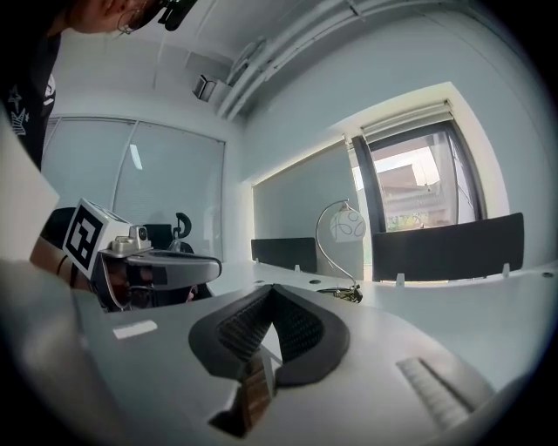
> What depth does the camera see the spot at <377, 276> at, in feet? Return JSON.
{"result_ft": 1.7}
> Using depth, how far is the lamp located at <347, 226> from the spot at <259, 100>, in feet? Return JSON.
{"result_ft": 6.9}
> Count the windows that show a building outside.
There is one window showing a building outside.
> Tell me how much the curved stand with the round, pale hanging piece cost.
I can't tell from the photo what the stand cost.
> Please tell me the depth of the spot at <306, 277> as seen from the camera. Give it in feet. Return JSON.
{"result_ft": 2.5}
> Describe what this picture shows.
A fisheye view across a white table in a pale room shows dark gripper fingers in front, a person holding a device with a black-and-white marker on the left, a curved stand on the table, and dark divider panels near a window.
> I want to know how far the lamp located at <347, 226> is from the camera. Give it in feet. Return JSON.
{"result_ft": 1.3}
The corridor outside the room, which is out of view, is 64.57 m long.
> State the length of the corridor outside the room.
64.57 m
